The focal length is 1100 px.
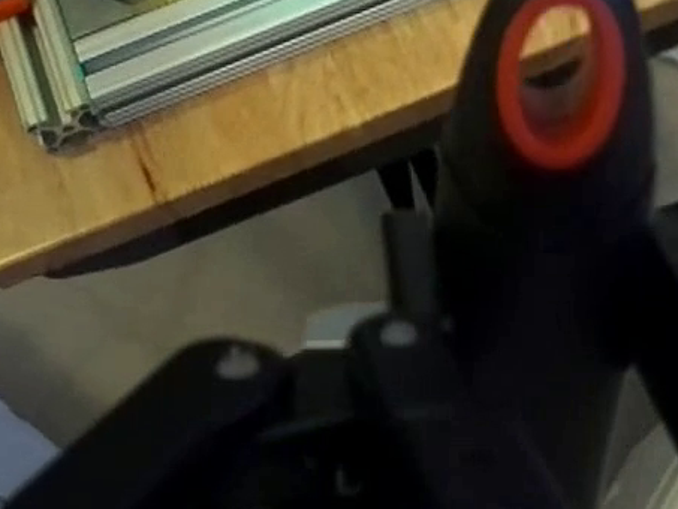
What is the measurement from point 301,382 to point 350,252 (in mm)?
1370

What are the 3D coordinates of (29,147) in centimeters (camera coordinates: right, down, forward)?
(-16.8, -5.8, 59.1)

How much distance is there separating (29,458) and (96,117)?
0.573 m

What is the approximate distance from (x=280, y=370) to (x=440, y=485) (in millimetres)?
31

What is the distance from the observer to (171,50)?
22.33 inches

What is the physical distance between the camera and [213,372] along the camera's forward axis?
0.391 ft

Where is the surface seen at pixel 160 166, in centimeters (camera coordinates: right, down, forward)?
(-9.5, -4.7, 58.0)

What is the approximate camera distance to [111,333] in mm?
1495

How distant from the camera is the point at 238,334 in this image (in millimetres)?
1483

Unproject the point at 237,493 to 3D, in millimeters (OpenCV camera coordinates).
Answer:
(-11, 25, 118)

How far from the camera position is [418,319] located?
0.432ft

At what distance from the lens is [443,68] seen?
1.894 ft

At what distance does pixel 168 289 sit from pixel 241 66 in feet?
3.137

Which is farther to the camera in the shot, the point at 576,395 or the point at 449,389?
the point at 576,395

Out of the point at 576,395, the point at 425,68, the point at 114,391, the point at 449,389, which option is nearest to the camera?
the point at 449,389

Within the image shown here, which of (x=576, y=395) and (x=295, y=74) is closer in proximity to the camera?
(x=576, y=395)

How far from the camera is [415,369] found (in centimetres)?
12.2

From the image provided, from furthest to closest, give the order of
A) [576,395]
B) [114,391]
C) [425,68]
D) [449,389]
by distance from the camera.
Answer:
[114,391] → [425,68] → [576,395] → [449,389]

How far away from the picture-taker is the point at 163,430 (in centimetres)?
11.1

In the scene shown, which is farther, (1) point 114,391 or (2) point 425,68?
(1) point 114,391

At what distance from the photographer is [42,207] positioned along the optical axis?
0.581 meters

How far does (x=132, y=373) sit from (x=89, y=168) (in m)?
0.927
